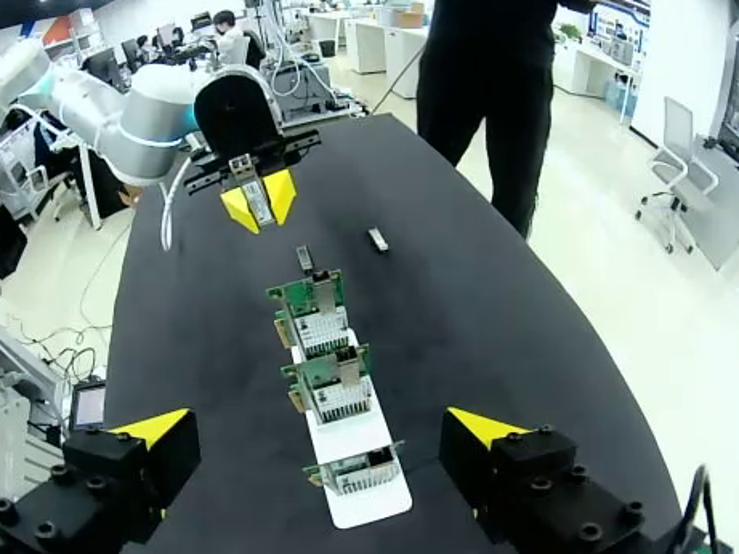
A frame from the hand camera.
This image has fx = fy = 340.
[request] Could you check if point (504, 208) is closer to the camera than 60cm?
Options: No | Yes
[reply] No
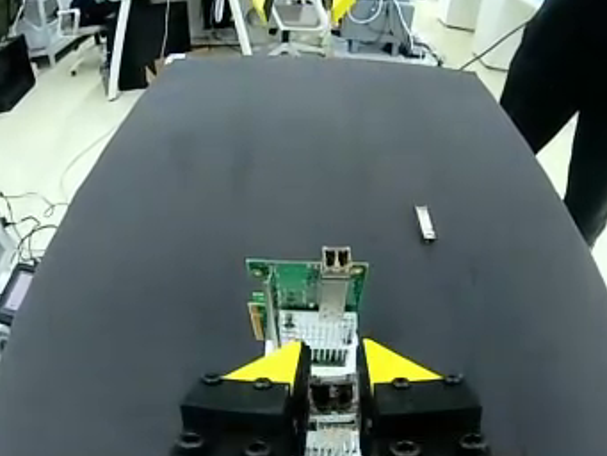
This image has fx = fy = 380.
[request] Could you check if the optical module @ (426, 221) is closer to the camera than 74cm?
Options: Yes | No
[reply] Yes
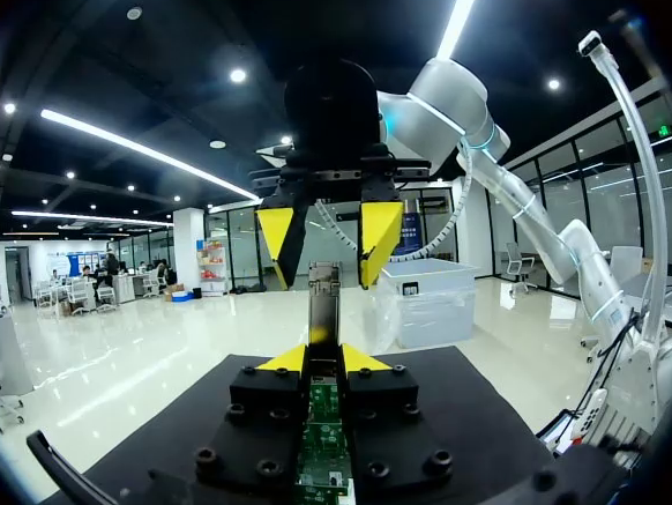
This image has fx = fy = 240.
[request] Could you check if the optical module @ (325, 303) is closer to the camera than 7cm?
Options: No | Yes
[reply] No
